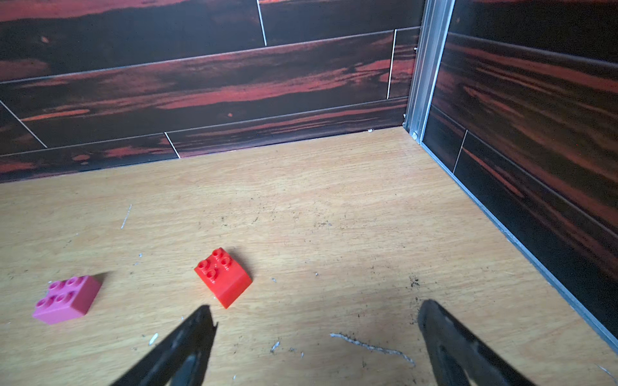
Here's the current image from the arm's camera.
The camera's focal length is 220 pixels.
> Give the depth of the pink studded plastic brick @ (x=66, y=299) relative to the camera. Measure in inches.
8.1 inches.
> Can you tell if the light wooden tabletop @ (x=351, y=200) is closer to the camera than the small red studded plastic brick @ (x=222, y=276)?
No.
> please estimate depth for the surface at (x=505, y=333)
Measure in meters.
0.172 meters.
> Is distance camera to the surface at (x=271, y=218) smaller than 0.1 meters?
No.
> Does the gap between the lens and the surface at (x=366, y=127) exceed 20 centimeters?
Yes.
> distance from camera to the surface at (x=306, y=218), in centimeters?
28.5 centimeters.
